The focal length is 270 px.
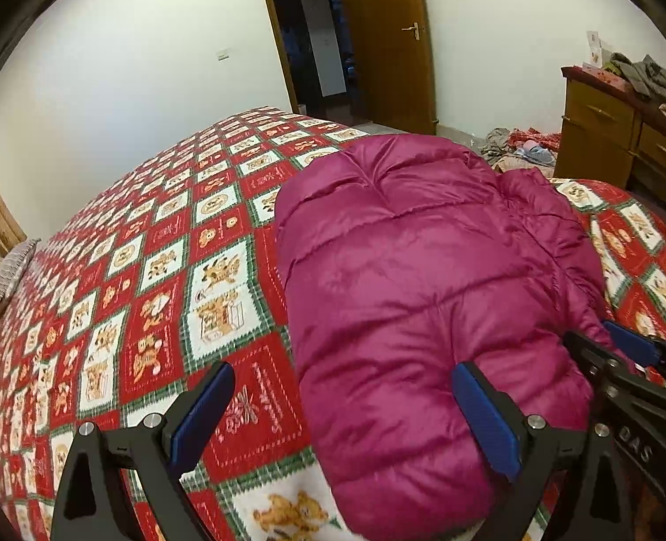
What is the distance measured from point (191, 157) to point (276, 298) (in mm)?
567

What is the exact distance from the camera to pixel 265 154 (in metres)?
0.454

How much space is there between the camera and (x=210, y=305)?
0.239 m

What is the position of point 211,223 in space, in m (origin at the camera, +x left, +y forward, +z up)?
(0.164, 0.341, 0.065)

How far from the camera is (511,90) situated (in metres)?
1.203

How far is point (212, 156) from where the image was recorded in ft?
1.757

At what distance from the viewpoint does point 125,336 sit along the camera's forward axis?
230 millimetres

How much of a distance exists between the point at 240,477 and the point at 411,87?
2.649 metres

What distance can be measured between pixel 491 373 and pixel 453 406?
0.99 inches

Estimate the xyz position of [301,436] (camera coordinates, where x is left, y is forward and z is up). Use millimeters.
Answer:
(21, 151, -105)

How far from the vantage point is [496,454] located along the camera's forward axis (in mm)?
61

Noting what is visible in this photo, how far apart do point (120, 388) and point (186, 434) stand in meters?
0.210

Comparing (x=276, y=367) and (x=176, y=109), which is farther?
(x=176, y=109)

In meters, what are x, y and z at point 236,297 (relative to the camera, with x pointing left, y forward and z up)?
(0.089, 0.240, -0.024)

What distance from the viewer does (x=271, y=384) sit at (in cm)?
18.0

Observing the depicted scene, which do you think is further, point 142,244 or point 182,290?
point 142,244

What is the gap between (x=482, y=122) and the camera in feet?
5.258

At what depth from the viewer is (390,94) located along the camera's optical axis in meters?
2.230

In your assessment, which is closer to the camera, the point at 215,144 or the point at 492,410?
the point at 492,410

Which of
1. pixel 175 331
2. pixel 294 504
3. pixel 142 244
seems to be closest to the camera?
pixel 294 504

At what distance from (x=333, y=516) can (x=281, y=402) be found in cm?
8.5

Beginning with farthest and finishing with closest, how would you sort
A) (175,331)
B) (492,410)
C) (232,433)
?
(175,331) → (232,433) → (492,410)

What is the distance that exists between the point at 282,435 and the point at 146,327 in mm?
188
